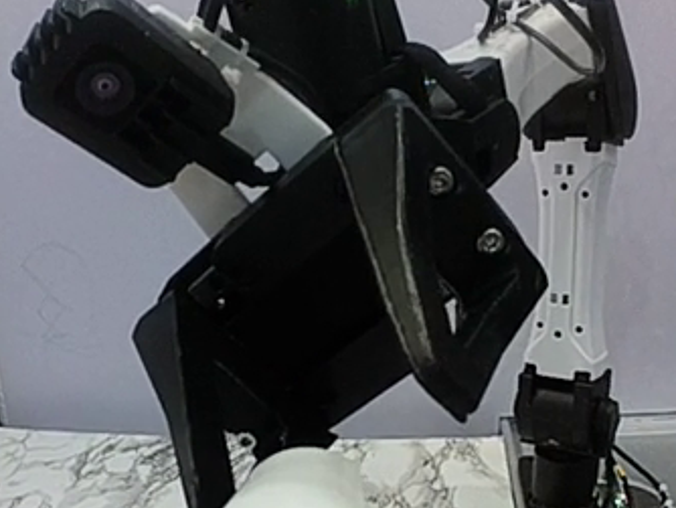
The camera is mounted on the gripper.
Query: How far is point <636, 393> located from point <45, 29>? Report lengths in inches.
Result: About 31.3 inches
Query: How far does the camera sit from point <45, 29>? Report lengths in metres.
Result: About 0.150 metres
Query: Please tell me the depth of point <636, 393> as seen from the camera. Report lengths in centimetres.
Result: About 77.4 centimetres
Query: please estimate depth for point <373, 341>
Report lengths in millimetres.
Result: About 199 millimetres
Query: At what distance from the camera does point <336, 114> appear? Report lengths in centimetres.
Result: About 24.8 centimetres
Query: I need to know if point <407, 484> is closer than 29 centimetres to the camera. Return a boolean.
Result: False
